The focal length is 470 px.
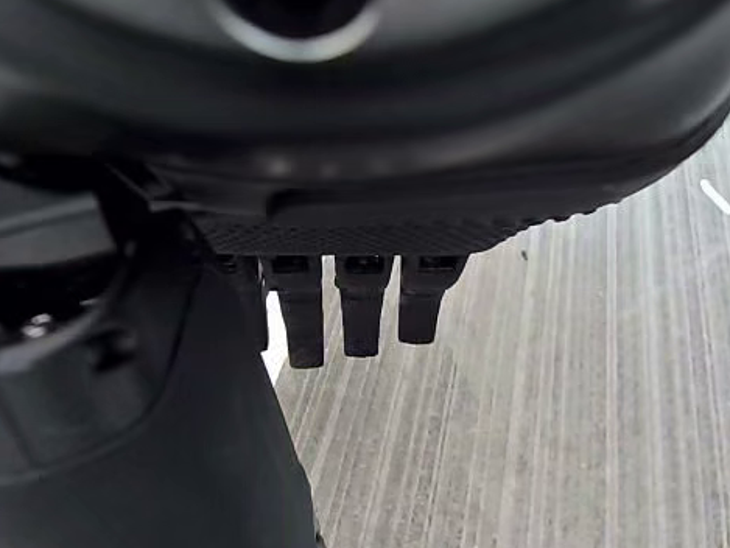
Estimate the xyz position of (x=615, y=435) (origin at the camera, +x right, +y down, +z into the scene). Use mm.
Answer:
(306, 198, 593)

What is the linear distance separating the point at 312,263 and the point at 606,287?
0.688 meters

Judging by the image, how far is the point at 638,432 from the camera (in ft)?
1.938

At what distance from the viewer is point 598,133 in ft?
0.200

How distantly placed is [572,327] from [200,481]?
0.691m

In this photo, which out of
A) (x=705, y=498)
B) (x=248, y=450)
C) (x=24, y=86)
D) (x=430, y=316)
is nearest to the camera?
(x=24, y=86)

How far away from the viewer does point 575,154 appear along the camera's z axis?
0.064 m

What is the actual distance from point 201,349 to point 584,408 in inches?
25.63

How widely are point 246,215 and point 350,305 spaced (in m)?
0.078

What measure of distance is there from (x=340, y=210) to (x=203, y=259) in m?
0.021

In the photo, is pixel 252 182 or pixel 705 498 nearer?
pixel 252 182

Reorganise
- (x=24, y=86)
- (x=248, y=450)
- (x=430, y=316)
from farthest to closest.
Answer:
(x=430, y=316) → (x=248, y=450) → (x=24, y=86)

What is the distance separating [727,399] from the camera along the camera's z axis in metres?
0.596

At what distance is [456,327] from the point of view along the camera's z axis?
2.305 feet

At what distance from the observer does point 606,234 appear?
74.8cm

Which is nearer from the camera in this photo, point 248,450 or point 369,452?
point 248,450

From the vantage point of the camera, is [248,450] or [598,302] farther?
[598,302]

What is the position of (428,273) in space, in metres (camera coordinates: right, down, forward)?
(0.017, 0.000, 0.129)

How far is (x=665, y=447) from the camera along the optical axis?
577 mm

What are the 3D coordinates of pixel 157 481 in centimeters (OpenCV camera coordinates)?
(-2.5, 2.6, 5.6)

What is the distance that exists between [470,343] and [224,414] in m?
0.651

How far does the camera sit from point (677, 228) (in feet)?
2.414

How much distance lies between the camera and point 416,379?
67.1 cm
